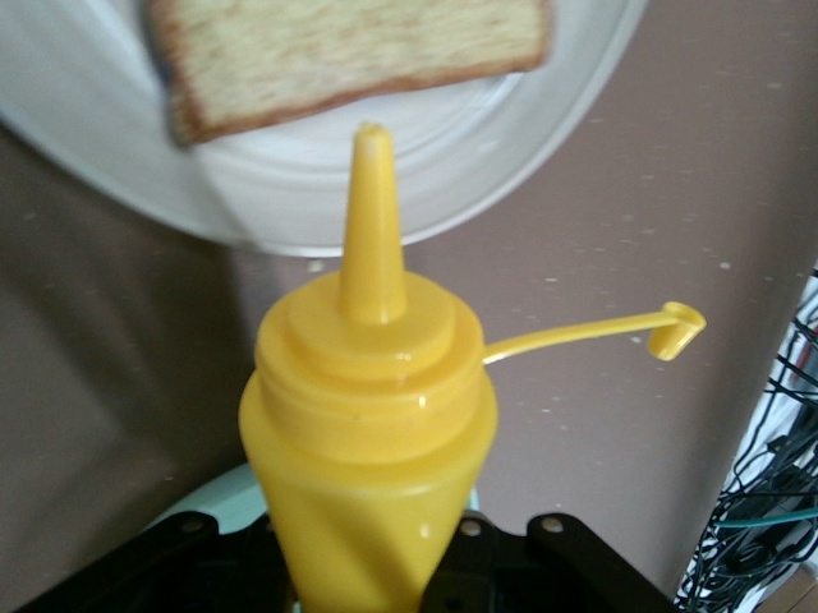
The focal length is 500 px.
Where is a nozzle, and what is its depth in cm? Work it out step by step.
Location: (371, 166)
Endpoints: (373, 124), (373, 323)
Size in pixels = 323 − 124 = 199 px
Actual size ≈ 3.2 cm
Depth = focal length × actual size / size in pixels = 500 × 3.2 / 199 = 8.0 cm
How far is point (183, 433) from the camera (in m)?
0.186
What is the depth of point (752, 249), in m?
0.365
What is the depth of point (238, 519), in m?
0.198
